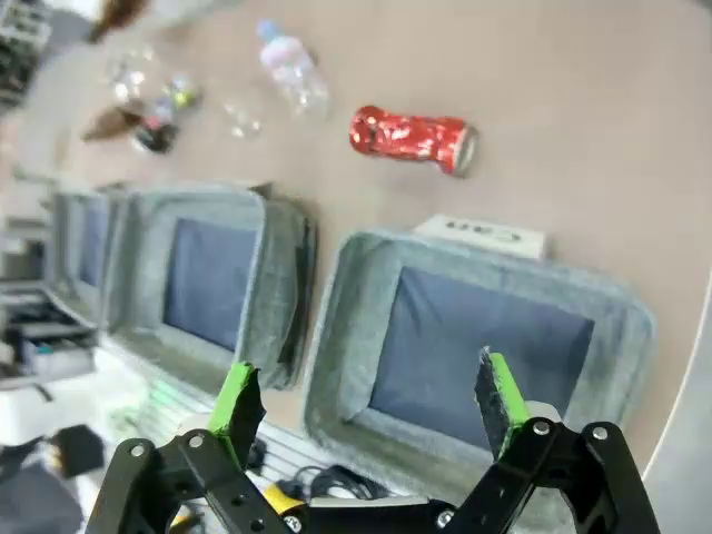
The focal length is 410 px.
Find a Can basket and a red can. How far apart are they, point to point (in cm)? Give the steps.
Can basket: at (335, 346), depth ≈ 41.2 cm
Red can: at (412, 136), depth ≈ 37.0 cm
Difference across the image ≈ 21.9 cm
Depth difference = 41.2 - 37.0 = 4.2 cm
Straight-line distance = √(difference across the image² + depth difference²) = √(21.9² + 4.2²) = 22.3 cm
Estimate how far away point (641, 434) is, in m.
0.312
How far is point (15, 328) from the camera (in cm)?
163.0
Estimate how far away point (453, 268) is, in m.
0.386
